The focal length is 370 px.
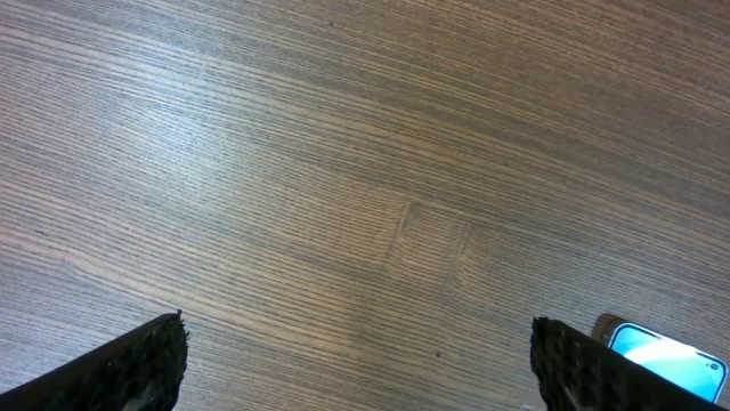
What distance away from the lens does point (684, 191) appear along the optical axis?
0.215 meters

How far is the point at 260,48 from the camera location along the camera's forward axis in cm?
20.1

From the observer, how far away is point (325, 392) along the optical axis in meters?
0.208

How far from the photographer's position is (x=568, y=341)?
0.083 meters

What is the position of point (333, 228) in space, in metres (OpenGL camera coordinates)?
(-0.018, -0.012, -0.205)

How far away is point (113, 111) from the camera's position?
19.7 cm

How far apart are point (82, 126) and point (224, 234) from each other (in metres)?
0.095

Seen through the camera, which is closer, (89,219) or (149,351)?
(149,351)

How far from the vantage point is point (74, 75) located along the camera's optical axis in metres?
0.196

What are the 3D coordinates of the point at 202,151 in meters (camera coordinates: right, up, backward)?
(-0.089, 0.030, -0.200)

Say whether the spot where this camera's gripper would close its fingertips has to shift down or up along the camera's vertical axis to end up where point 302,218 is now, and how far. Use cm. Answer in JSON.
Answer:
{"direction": "up", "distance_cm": 2.7}

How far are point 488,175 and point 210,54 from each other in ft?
0.548

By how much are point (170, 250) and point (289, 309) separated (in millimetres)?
72

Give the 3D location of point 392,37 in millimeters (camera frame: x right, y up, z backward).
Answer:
(15, 94, -204)

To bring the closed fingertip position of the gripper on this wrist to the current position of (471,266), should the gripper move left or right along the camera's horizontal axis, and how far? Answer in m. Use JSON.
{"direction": "right", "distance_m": 0.061}

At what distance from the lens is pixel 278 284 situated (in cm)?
20.5

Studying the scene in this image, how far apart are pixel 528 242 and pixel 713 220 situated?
0.371 ft

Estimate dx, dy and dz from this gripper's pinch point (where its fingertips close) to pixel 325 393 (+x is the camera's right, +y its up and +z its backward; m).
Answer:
(-0.022, -0.071, -0.112)

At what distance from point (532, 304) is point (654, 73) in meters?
0.151

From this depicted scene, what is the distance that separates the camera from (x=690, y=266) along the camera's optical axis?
8.53 inches

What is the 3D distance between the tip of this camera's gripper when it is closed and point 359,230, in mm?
113

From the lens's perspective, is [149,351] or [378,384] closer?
[149,351]

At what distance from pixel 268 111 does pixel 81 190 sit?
0.359 ft

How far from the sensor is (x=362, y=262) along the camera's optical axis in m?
0.207
